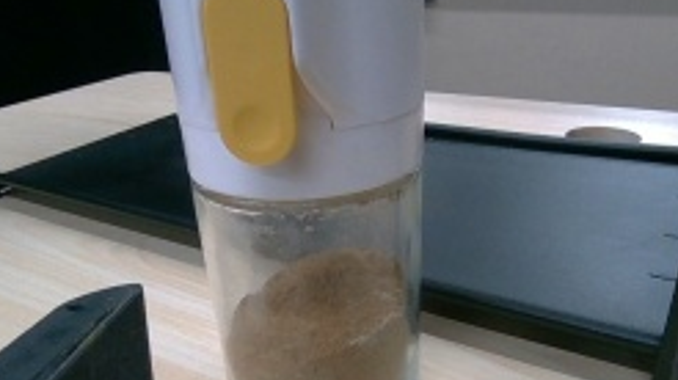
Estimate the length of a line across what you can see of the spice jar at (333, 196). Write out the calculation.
True size ≈ 6.3 cm
Endpoints: (196, 202), (416, 193)
Size in pixels = √((416 − 196)² + (202 − 193)²) = 220 px
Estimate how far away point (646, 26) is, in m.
1.348
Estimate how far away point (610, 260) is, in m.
0.292
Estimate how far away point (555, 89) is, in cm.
153.7
